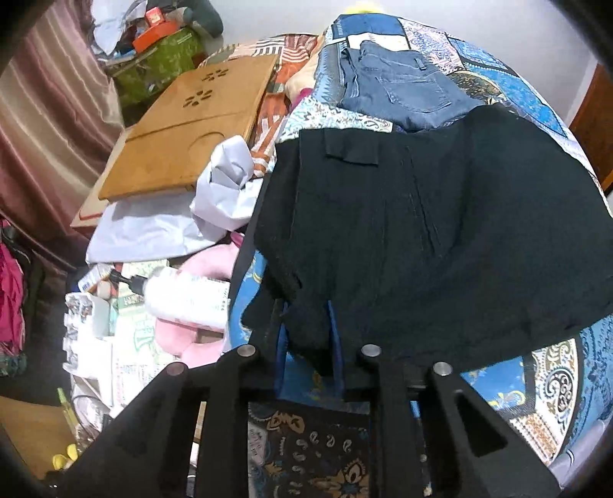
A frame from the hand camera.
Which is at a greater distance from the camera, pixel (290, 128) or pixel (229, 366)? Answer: pixel (290, 128)
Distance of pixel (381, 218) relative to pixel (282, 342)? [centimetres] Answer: 10.0
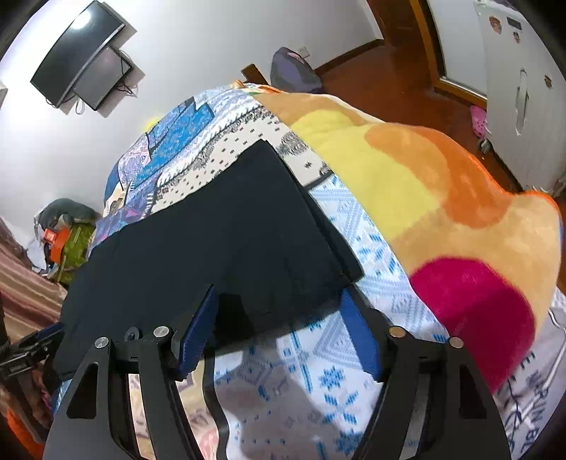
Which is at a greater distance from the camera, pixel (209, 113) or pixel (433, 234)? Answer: pixel (209, 113)
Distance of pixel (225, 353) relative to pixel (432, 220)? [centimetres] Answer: 15.3
